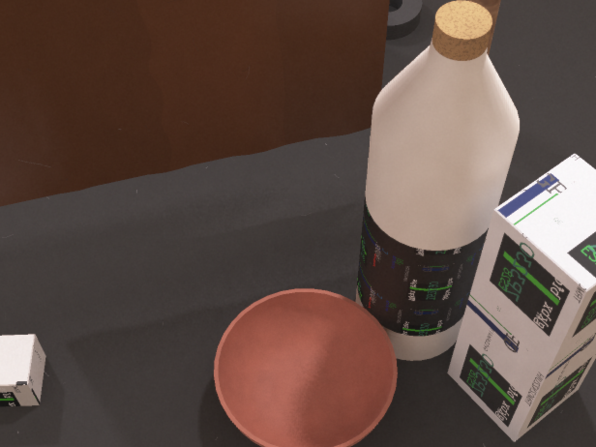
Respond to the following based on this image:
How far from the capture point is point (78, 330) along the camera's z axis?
0.736 metres

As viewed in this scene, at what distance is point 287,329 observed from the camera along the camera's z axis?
71.7 cm

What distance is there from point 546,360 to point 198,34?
311 millimetres

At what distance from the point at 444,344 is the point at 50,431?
30.6 centimetres

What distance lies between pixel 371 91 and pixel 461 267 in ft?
0.549

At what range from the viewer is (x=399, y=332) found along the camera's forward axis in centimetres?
68.7

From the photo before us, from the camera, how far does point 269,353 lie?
2.341 ft

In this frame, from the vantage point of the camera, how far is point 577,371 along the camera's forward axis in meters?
0.648

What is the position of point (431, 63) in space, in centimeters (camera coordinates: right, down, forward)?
(7.3, -8.8, 50.8)

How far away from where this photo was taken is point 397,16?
0.917 m

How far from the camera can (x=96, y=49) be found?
605 mm

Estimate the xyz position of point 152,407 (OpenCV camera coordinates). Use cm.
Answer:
(-11.1, 14.0, 69.7)

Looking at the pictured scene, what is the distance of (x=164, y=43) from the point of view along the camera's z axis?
61.5 cm

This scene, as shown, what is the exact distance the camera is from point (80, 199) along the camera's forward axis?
2.663ft

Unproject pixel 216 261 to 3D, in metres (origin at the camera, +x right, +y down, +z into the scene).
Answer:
(-0.069, 0.032, 0.773)
